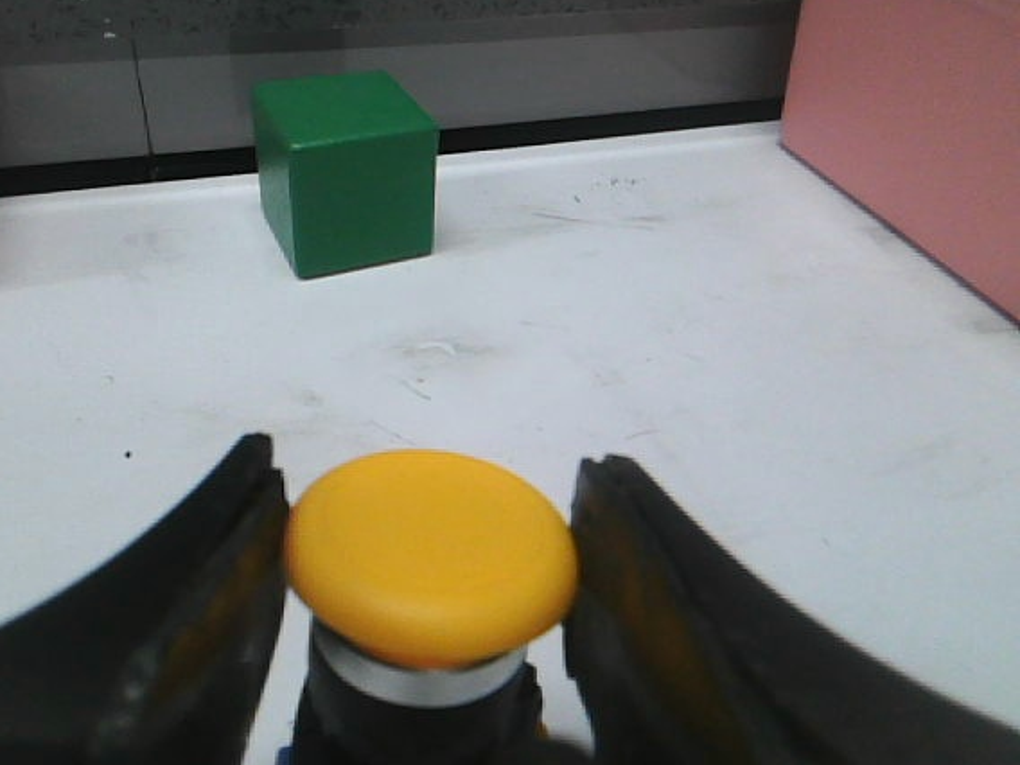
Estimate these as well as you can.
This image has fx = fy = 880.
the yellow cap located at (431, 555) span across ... 3.5 cm
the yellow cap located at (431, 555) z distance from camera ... 10.2 cm
